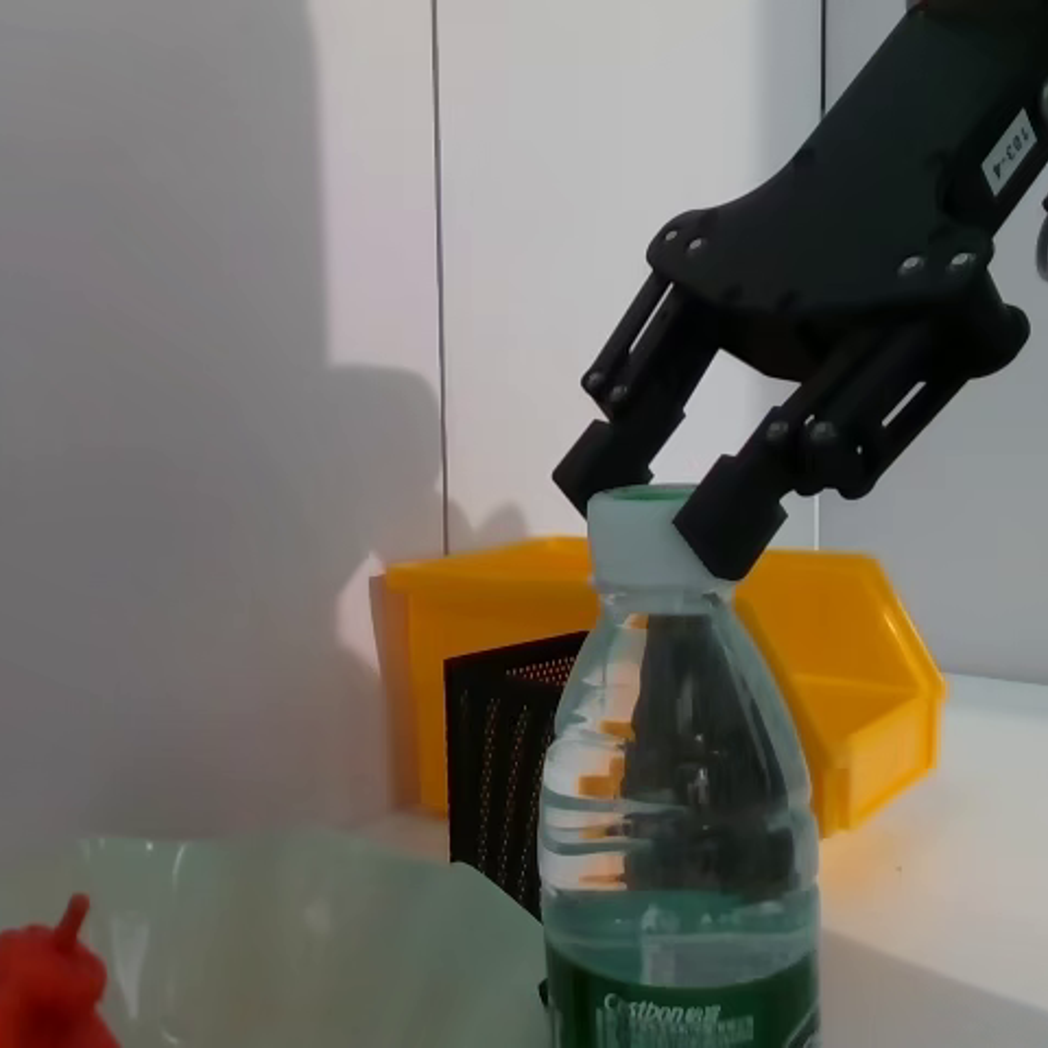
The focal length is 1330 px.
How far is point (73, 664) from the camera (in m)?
0.501
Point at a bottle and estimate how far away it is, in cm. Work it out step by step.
Pixel: (675, 819)
Edge pixels: (544, 767), (804, 767)
Size in pixels = 804 - 544 = 260 px
True size ≈ 5.4 cm
Distance from the camera = focal length × true size / size in pixels = 1330 × 5.4 / 260 = 27.6 cm
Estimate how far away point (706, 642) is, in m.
0.275
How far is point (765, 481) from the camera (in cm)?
27.9
